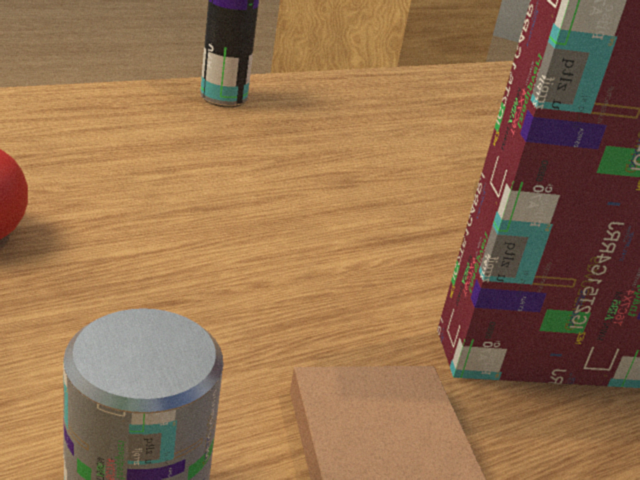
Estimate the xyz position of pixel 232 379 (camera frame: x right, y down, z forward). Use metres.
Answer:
(-0.057, 0.092, 0.555)

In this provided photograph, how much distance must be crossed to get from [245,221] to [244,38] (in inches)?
10.10

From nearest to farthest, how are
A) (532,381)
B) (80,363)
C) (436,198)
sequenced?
(80,363)
(532,381)
(436,198)

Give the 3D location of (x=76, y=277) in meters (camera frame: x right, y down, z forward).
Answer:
(-0.180, 0.028, 0.624)

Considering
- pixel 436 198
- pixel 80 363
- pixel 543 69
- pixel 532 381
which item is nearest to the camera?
pixel 80 363

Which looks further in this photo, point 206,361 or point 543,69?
point 543,69

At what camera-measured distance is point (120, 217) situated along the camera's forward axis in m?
0.705

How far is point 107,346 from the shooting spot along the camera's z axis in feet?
1.301

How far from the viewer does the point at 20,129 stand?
0.812 m

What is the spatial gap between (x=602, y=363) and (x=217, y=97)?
51.2cm

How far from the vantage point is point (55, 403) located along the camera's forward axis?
0.512m

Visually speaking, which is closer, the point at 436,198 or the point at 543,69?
the point at 543,69

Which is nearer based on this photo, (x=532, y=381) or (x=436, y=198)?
(x=532, y=381)

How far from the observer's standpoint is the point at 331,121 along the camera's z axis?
945 millimetres

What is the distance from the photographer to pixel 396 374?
0.550 meters

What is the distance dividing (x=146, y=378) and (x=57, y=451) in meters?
0.134

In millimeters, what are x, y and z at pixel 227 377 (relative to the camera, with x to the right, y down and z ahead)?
(-61, 90, 556)

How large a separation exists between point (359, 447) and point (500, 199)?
0.176 m

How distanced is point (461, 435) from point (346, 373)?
3.25 inches

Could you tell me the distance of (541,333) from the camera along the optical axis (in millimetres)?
577

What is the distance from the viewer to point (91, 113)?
0.867m

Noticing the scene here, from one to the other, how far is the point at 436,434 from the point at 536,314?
0.117 m

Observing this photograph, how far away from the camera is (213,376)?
1.290 ft
